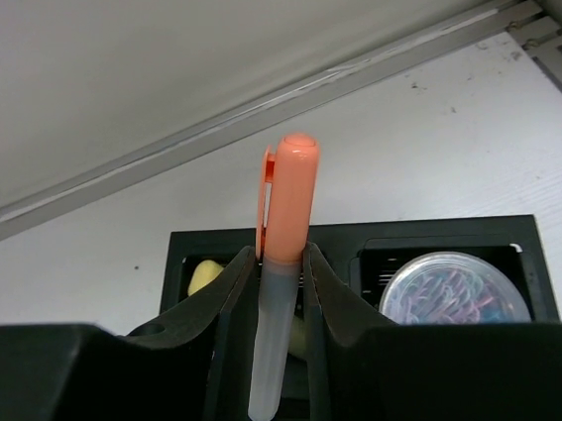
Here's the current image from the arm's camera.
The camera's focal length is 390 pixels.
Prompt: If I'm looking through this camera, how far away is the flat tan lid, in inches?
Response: I don't see a flat tan lid.

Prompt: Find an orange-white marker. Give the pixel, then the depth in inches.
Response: column 291, row 190, 4.8 inches

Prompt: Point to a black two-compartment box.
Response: column 343, row 235

